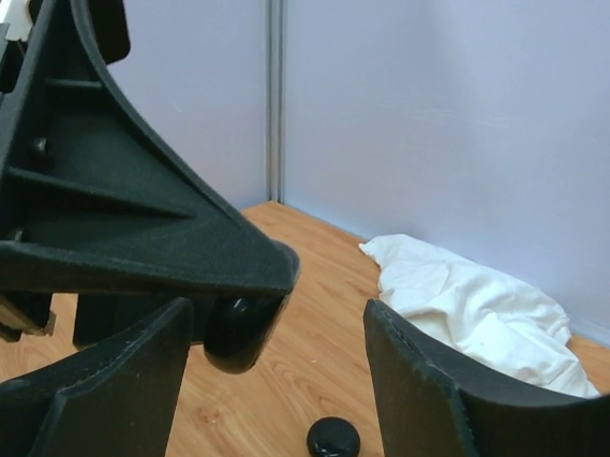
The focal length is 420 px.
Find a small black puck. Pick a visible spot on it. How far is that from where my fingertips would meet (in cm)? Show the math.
Where the fingertips would meet: at (276, 309), depth: about 14.9 cm
Small black puck: at (332, 442), depth: about 37.3 cm
Ahead = object depth - fingertip depth = 37.3 - 14.9 = 22.4 cm
Right of the fingertips: about 4.1 cm
Down from the fingertips: about 14.9 cm
Straight-line distance = sqrt(ahead^2 + right^2 + down^2) = sqrt(22.4^2 + 4.1^2 + 14.9^2) = 27.2 cm
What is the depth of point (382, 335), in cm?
12.1
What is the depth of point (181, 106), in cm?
74.1
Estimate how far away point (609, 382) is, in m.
0.47
